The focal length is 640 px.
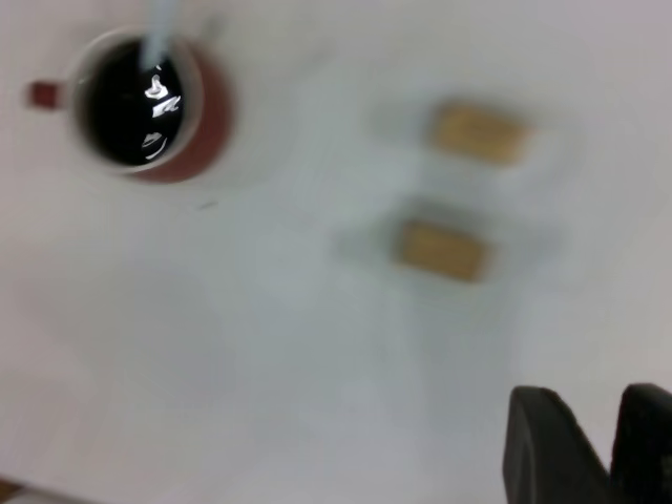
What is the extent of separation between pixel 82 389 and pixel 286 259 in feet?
0.61

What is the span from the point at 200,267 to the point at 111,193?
8.4 cm

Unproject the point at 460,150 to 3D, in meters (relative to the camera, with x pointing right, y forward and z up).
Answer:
(0.091, 0.449, 0.075)

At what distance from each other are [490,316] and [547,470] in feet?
1.27

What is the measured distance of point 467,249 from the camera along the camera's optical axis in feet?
1.42

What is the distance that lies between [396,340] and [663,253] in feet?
0.65

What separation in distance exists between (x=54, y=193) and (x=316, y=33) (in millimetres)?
225

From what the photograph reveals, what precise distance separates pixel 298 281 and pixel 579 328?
0.21 m

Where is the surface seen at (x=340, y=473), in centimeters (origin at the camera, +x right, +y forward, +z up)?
(0.8, 49.2, -16.5)

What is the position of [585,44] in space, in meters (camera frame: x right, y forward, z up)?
(0.171, 0.432, 0.143)

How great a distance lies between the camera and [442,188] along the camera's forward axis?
0.46 metres

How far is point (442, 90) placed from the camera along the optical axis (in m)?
0.45

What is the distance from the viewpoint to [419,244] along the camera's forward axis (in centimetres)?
43.3

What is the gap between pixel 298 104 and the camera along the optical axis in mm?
453

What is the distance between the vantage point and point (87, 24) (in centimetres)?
45.6

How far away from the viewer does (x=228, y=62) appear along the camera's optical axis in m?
0.45

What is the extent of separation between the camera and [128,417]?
49.4 centimetres

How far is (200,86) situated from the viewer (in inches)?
15.32
